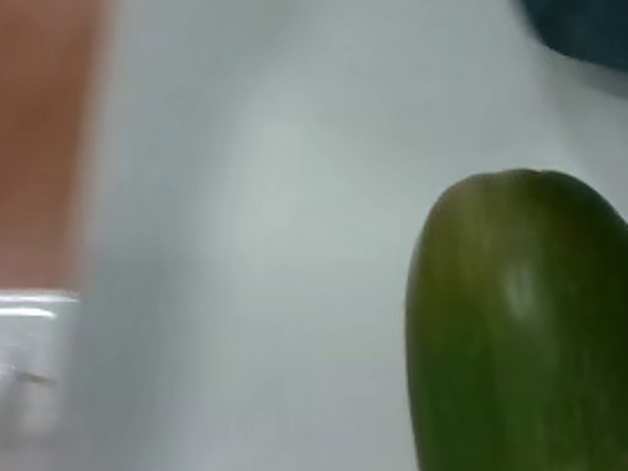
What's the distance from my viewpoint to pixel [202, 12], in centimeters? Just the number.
29.4
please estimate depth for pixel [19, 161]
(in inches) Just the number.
43.7
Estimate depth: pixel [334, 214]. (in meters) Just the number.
0.271
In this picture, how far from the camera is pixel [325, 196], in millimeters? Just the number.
273
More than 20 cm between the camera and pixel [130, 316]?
yes
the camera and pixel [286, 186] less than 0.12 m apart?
no
